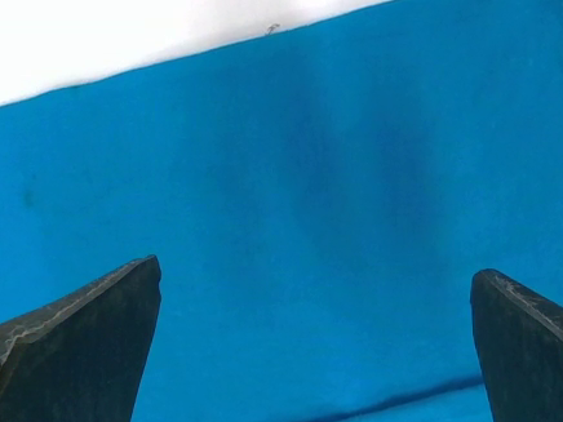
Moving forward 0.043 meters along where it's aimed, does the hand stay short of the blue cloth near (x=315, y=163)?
yep

